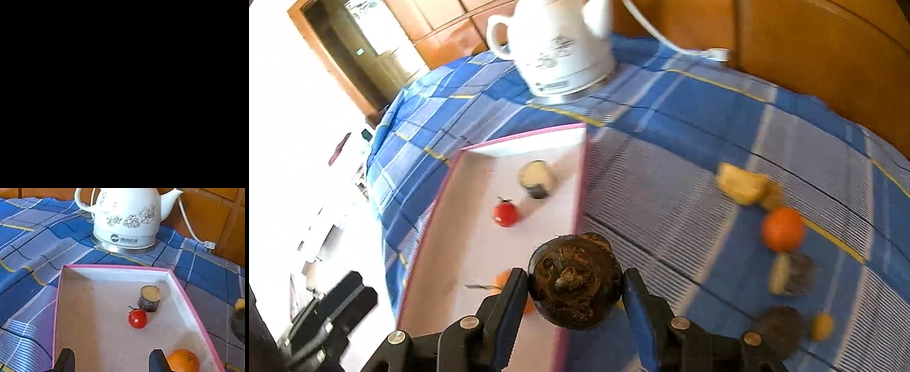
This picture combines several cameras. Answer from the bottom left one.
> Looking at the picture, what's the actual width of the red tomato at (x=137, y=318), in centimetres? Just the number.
2.7
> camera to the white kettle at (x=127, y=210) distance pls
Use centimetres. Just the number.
37.7
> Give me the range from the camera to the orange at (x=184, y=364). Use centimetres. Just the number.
20.1
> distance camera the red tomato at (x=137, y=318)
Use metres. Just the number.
0.265
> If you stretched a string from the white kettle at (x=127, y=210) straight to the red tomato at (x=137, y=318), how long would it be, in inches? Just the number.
9.0
